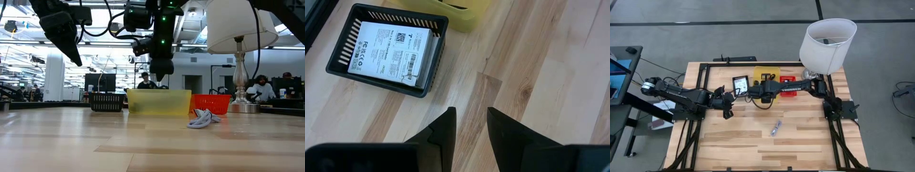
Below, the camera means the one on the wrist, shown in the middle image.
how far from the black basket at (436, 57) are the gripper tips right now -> Roughly 11.9 centimetres.
